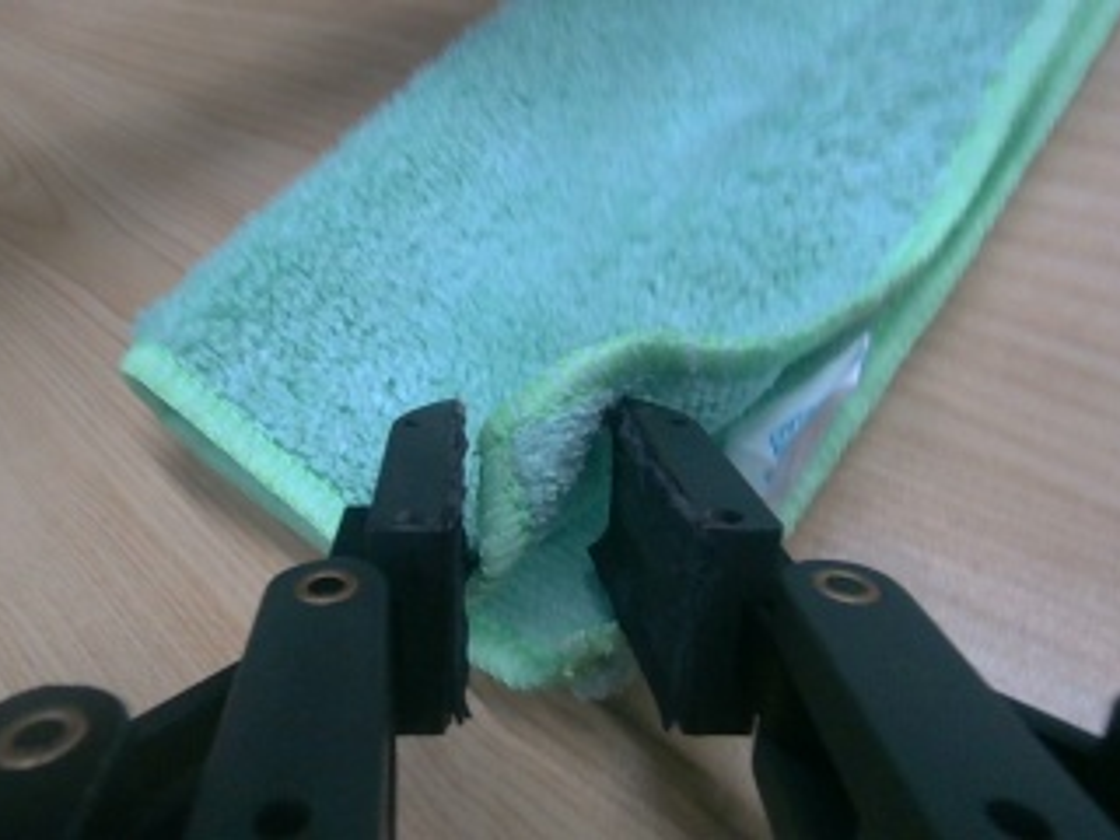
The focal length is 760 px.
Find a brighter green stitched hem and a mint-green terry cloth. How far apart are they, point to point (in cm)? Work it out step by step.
Brighter green stitched hem: pixel (225, 439), depth ≈ 14.1 cm
Mint-green terry cloth: pixel (659, 204), depth ≈ 15.0 cm
Difference in the image plane ≈ 9.5 cm
Depth difference = 15.0 − 14.1 = 0.9 cm
Total distance = √(difference in the image plane² + depth difference²) = √(9.5² + 0.9²) = 9.5 cm
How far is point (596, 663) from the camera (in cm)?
9.5
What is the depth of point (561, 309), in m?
0.137
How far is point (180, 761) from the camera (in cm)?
6.2
